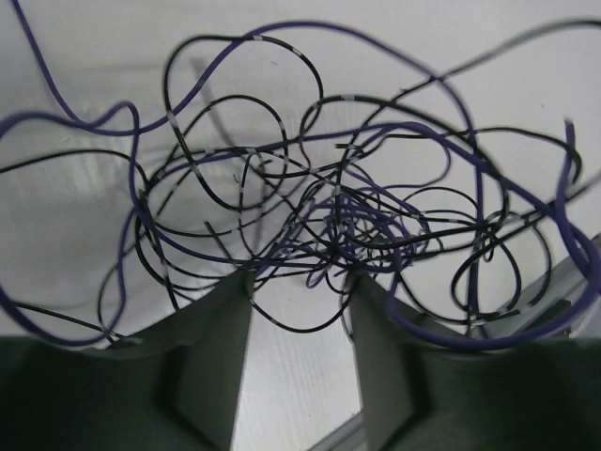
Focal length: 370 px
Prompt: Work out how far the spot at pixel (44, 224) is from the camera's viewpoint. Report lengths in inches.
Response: Approx. 5.2 in

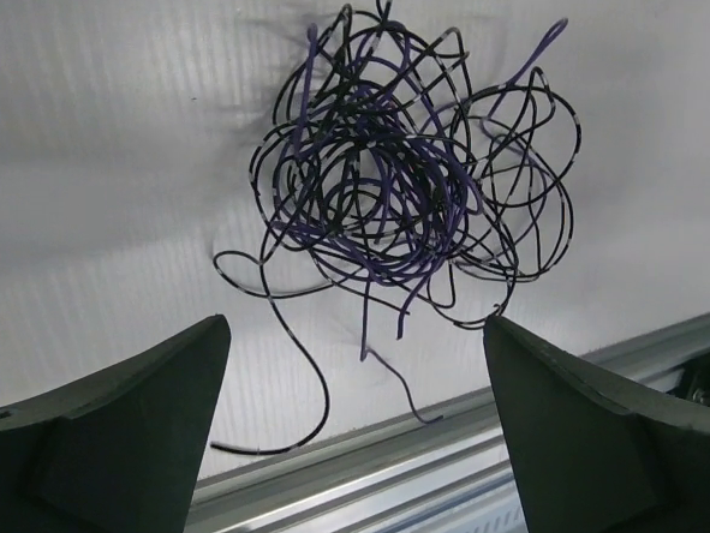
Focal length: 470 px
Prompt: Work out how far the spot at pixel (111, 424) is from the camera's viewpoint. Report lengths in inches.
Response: Approx. 3.1 in

